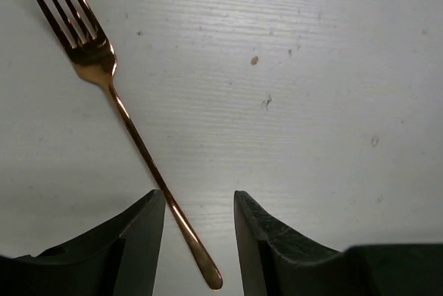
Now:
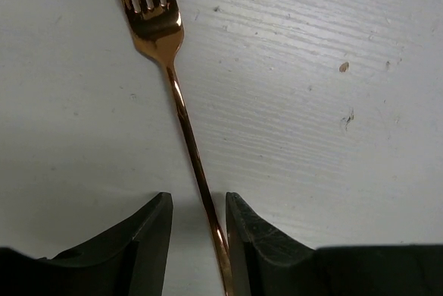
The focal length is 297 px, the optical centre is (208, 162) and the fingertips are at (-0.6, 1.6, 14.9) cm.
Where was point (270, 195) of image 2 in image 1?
[216, 175]
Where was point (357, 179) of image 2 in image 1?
[285, 149]
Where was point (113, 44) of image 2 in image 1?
[59, 76]
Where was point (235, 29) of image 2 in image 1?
[158, 47]
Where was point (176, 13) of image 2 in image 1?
[107, 43]
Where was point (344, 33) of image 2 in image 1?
[249, 33]
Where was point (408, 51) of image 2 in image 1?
[304, 38]
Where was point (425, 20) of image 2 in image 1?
[311, 11]
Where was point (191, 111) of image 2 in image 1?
[136, 120]
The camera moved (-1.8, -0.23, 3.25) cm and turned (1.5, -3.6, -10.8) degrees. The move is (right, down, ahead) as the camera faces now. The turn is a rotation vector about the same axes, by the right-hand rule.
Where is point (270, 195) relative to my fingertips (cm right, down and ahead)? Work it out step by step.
Match in image 1: (216, 175)
Lens distortion: small
Without the rotation = (216, 175) rotated by (-1.5, 3.6, 10.8) degrees = (231, 186)
Shift in x = 231 - 270 = -39 px
Pixels from centre = 231 - 208 = 23 px
Depth = (focal length * move right - pixels from centre * move ahead) / shift = (297 * (-1.8) - 23 * 3.25) / (-39) = (-534.6 - 74.75) / (-39) = -609.35 / (-39) = 15.6 cm
Right of the camera = (x - centre x) * depth / focal length = (270 - 208) * 15.6 / 297 = 3.3 cm
Down from the camera = (y - centre y) * depth / focal length = (195 - 162) * 15.6 / 297 = 1.7 cm
From the fingertips = (right, down, depth) - fingertips = (3.3, 1.7, 15.6) - (-0.6, 1.6, 14.9) = (3.9, 0.1, 0.7) cm
Is that point where the fingertips would close? maybe
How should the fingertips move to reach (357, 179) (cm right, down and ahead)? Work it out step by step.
Match in image 1: (285, 149)
Lens distortion: small
Without the rotation = (285, 149) rotated by (-1.5, 3.6, 10.8) degrees = (306, 173)
Shift in x = 306 - 357 = -51 px
Pixels from centre = 306 - 208 = 98 px
Depth = (focal length * move right - pixels from centre * move ahead) / shift = (297 * (-1.8) - 98 * 3.25) / (-51) = (-534.6 - 318.5) / (-51) = -853.1 / (-51) = 16.7 cm
Right of the camera = (x - centre x) * depth / focal length = (357 - 208) * 16.7 / 297 = 8.4 cm
Down from the camera = (y - centre y) * depth / focal length = (179 - 162) * 16.7 / 297 = 1.0 cm
From the fingertips = (right, down, depth) - fingertips = (8.4, 1.0, 16.7) - (-0.6, 1.6, 14.9) = (9.0, -0.6, 1.8) cm
Is that point where the fingertips would close? no
